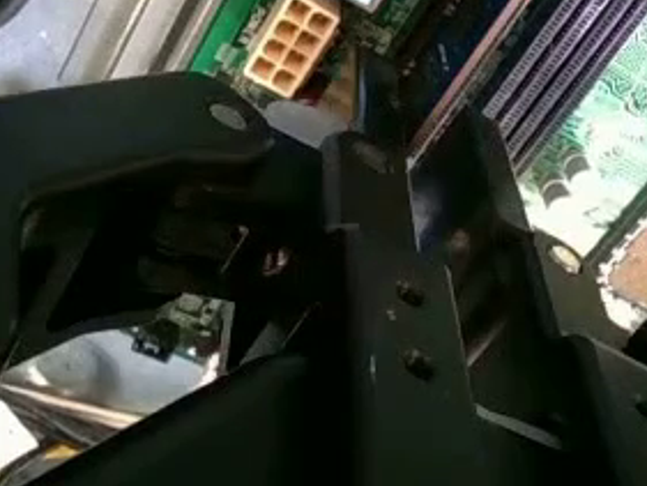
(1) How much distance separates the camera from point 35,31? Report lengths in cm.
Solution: 18.6cm
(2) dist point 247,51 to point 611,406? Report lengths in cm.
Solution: 10.0cm
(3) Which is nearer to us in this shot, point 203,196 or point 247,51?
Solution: point 203,196
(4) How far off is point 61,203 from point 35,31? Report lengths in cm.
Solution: 11.4cm
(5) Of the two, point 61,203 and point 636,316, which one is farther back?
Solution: point 636,316
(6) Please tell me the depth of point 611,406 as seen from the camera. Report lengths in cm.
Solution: 8.9cm
